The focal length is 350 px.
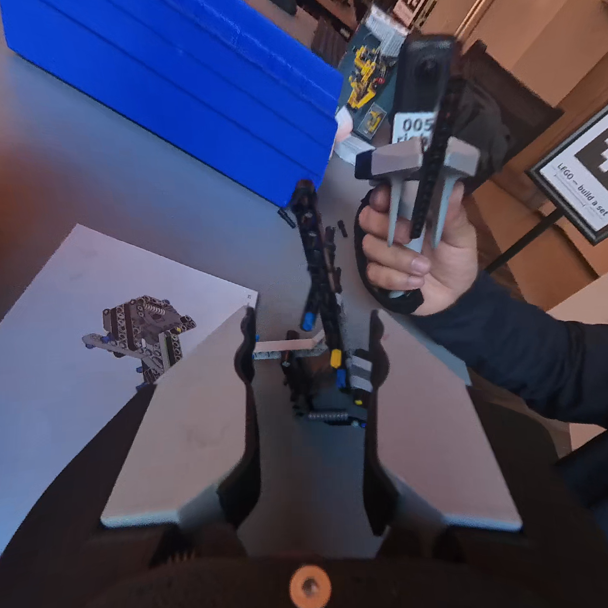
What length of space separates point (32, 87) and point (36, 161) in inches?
3.99

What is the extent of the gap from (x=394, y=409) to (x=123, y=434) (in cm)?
6.3

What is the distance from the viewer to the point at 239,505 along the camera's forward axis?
0.226ft

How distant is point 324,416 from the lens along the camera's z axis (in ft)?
0.70

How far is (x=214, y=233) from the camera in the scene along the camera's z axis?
12.30 inches

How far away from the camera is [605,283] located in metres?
2.60

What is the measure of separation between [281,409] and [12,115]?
294 mm

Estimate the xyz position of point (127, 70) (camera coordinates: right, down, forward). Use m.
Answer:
(-0.148, -0.193, 0.330)

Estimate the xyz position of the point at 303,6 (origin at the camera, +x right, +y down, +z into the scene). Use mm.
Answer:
(11, -1787, 2393)

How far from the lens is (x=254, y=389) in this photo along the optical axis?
22.6 centimetres

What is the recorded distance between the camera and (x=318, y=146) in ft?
1.12

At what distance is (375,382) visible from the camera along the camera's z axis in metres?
0.11

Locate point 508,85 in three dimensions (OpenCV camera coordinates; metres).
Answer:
(0.635, -0.657, 1.151)

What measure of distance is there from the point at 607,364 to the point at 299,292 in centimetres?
34.9

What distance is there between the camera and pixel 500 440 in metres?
0.07

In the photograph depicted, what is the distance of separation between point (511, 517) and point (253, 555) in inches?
5.85

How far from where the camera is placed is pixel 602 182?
82.4 centimetres
